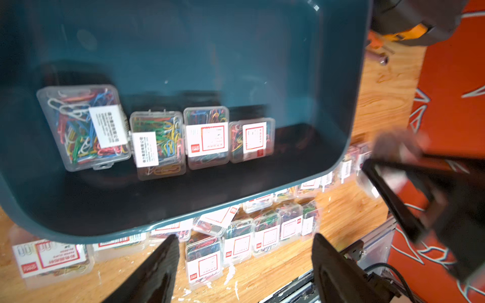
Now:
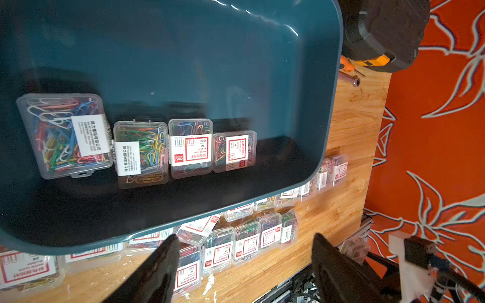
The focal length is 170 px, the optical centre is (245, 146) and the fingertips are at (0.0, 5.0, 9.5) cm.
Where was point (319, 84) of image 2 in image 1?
[343, 64]
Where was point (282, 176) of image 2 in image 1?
[302, 166]
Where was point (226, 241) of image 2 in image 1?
[246, 232]
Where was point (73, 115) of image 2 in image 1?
[91, 107]
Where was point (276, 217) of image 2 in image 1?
[296, 209]
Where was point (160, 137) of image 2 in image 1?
[175, 127]
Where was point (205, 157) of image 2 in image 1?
[221, 146]
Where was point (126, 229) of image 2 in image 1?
[147, 219]
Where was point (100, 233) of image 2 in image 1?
[122, 223]
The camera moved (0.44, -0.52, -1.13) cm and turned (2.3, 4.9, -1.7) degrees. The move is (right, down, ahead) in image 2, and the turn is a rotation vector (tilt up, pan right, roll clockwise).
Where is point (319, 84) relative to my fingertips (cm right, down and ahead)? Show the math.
In image 1: (343, 64)
Lens distortion: small
Without the rotation = (343, 64) rotated by (-2.3, -4.9, 1.7) degrees = (325, 78)
Shift in x = 325 - 319 = 6 px, too small to triangulate
Estimated depth ≈ 27.2 cm
Right of the camera ≈ 11.9 cm
Down from the camera ≈ -9.2 cm
From the fingertips = (right, down, depth) - fingertips = (11.9, -9.2, 27.2) - (0.0, 5.0, 9.5) = (11.9, -14.2, 17.7) cm
If I closed now, would that point be between the fingertips? no
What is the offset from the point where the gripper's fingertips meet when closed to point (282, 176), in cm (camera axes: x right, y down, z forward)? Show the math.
In image 1: (302, 166)
Lens distortion: small
Without the rotation = (302, 166) rotated by (-2.3, -4.9, 1.7) degrees = (286, 174)
Shift in x = 286 - 282 = 4 px, too small to triangulate
Estimated depth ≈ 27.0 cm
Right of the camera ≈ 6.0 cm
Down from the camera ≈ 4.5 cm
From the fingertips = (right, down, depth) - fingertips = (6.0, 4.5, 27.0) - (0.0, 5.0, 9.5) = (6.0, -0.5, 17.5) cm
If I closed now, would that point be between the fingertips? no
